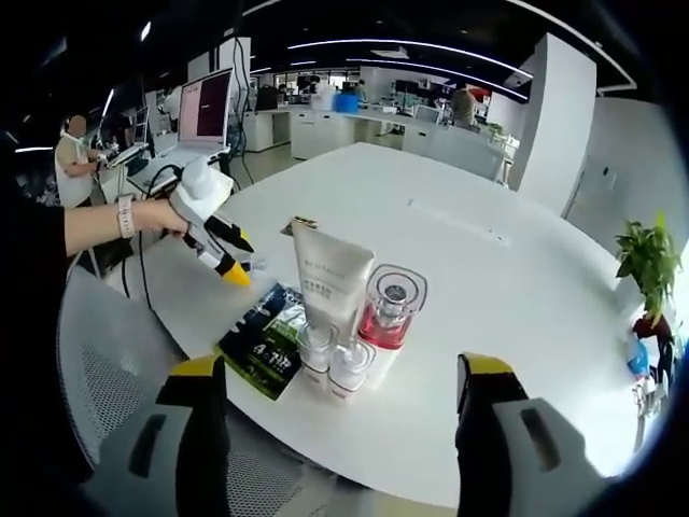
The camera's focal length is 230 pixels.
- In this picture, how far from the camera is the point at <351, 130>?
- Maybe 255.3 centimeters.
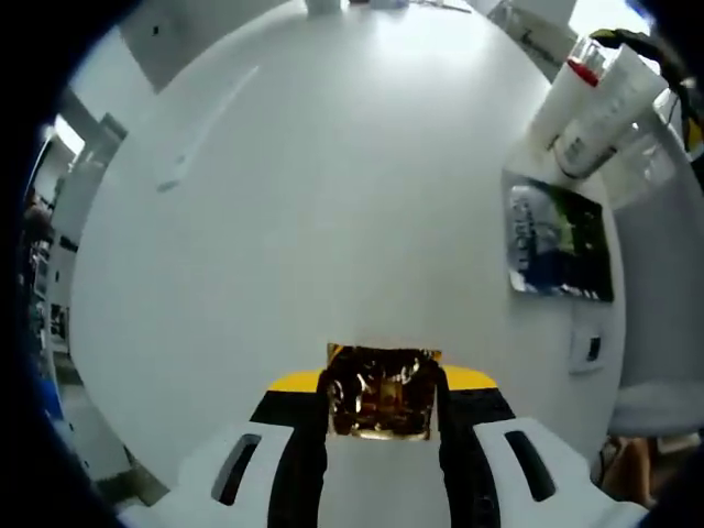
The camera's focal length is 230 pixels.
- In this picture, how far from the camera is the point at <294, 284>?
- Maybe 16.8 centimeters.
